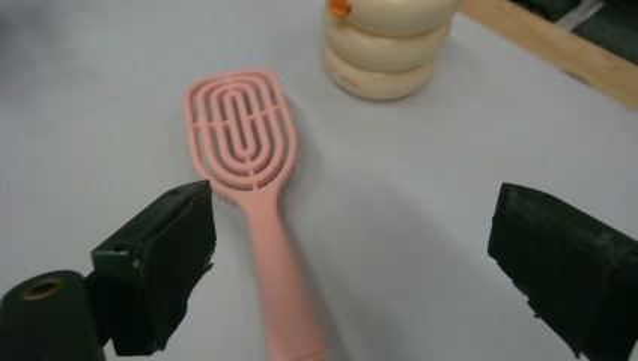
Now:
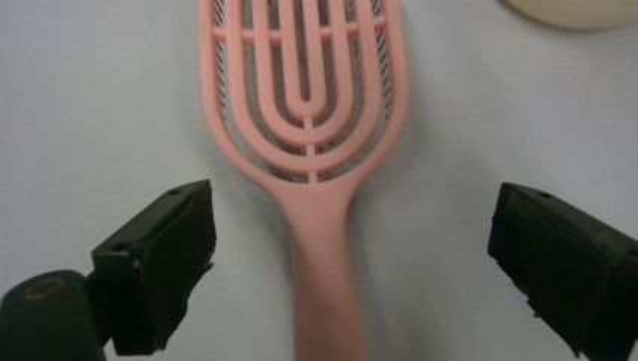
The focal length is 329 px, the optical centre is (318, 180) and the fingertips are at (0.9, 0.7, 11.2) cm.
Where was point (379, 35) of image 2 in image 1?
[277, 114]
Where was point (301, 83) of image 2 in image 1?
[241, 141]
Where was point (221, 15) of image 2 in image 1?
[197, 118]
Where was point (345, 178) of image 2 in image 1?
[272, 184]
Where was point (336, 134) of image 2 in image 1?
[263, 163]
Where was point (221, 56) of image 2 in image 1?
[199, 136]
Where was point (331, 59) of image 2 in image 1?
[256, 129]
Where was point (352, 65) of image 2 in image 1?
[267, 130]
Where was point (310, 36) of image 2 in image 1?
[243, 121]
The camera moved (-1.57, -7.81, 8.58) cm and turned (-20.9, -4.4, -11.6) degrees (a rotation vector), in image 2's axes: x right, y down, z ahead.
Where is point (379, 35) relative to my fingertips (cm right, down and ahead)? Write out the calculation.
Same point in image 1: (277, 114)
Lens distortion: small
Corrected for the turn = (277, 114) rotated by (20.9, 4.4, 11.6) degrees = (328, -32)
Parallax in y = -32 - 35 = -67 px
Pixels from centre = -32 - 180 = -212 px
Depth = (focal length * move down - pixels from centre * move ahead) / parallax = (329 * (-7.81) - (-212) * 8.58) / (-67) = (-2569.49 - (-1818.96)) / (-67) = -750.53 / (-67) = 11.2 cm
Right of the camera = (x - centre x) * depth / focal length = (379 - 318) * 11.2 / 329 = 2.1 cm
Down from the camera = (y - centre y) * depth / focal length = (35 - 180) * 11.2 / 329 = -4.9 cm
From the fingertips = (right, down, depth) - fingertips = (2.1, -4.9, 11.2) - (0.9, 0.7, 11.2) = (1.2, -5.6, 0.0) cm
Between the fingers? no
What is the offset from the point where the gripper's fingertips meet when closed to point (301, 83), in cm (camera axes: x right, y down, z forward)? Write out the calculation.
Same point in image 1: (241, 141)
Lens distortion: small
Corrected for the turn = (241, 141) rotated by (20.9, 4.4, 11.6) degrees = (283, -5)
Parallax in y = -5 - 83 = -88 px
Pixels from centre = -5 - 180 = -185 px
Depth = (focal length * move down - pixels from centre * move ahead) / parallax = (329 * (-7.81) - (-185) * 8.58) / (-88) = (-2569.49 - (-1587.3)) / (-88) = -982.19 / (-88) = 11.2 cm
Right of the camera = (x - centre x) * depth / focal length = (301 - 318) * 11.2 / 329 = -0.6 cm
Down from the camera = (y - centre y) * depth / focal length = (83 - 180) * 11.2 / 329 = -3.3 cm
From the fingertips = (right, down, depth) - fingertips = (-0.6, -3.3, 11.2) - (0.9, 0.7, 11.2) = (-1.5, -4.0, 0.0) cm
Between the fingers? no
